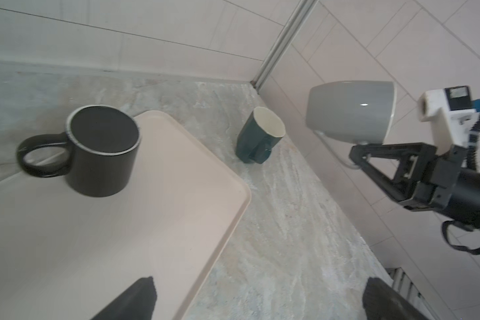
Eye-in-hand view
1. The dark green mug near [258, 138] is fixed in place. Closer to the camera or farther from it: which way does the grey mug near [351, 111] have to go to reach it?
farther
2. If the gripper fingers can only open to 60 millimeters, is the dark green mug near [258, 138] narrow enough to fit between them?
no
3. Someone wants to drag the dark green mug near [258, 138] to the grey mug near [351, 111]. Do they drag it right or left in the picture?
right
